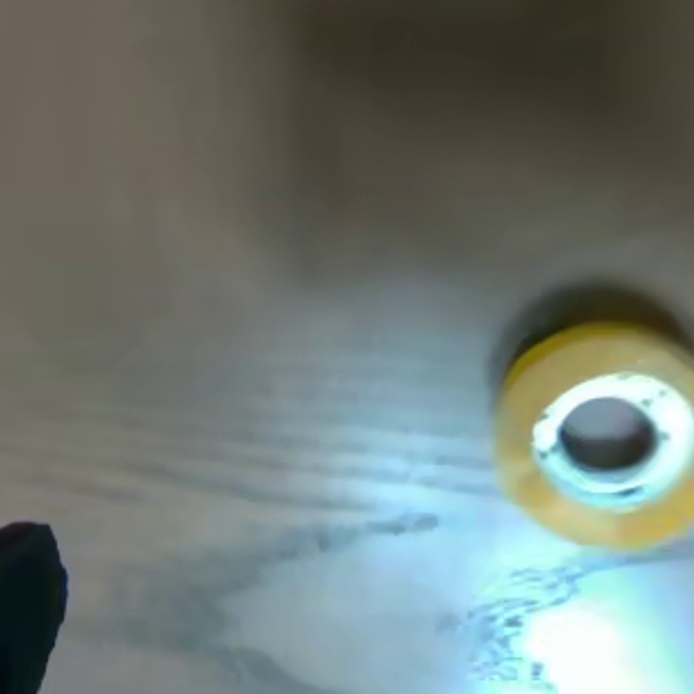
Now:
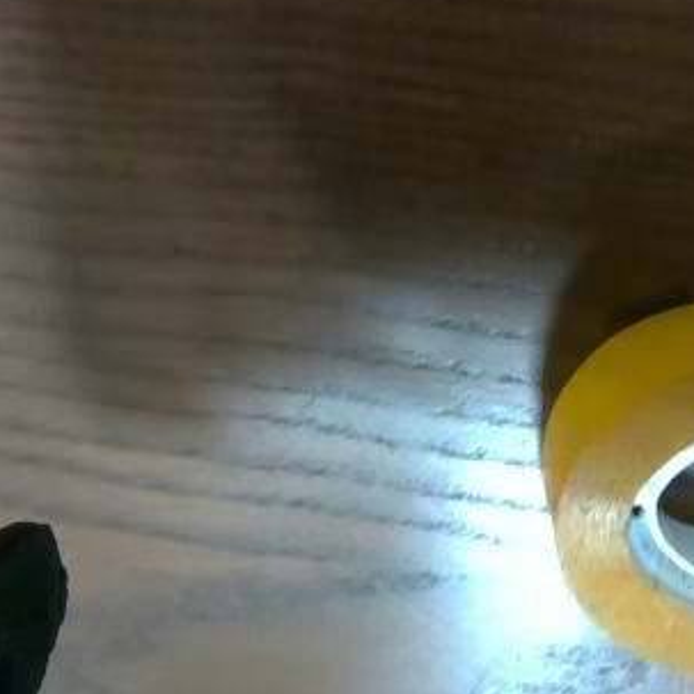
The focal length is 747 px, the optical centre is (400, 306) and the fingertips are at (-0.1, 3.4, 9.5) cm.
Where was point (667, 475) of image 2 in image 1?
[561, 413]
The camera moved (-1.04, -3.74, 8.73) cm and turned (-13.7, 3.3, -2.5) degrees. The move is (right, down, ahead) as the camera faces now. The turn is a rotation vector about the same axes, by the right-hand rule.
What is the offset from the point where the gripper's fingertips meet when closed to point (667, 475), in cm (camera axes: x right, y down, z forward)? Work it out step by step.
Same point in image 1: (561, 413)
Lens distortion: small
Without the rotation = (561, 413) rotated by (13.7, -3.3, 2.5) degrees = (515, 239)
Parallax in y = 239 - 475 = -236 px
Pixels from centre = 239 - 306 = -67 px
Depth = (focal length · move down - pixels from centre · move ahead) / parallax = (747 · (-3.74) - (-67) · 8.73) / (-236) = (-2793.78 - (-584.91)) / (-236) = -2208.87 / (-236) = 9.4 cm
Right of the camera = (x - centre x) · depth / focal length = (667 - 400) · 9.4 / 747 = 3.4 cm
Down from the camera = (y - centre y) · depth / focal length = (475 - 306) · 9.4 / 747 = 2.1 cm
From the fingertips = (right, down, depth) - fingertips = (3.4, 2.1, 9.4) - (-0.1, 3.4, 9.5) = (3.5, -1.3, -0.1) cm
Between the fingers? maybe
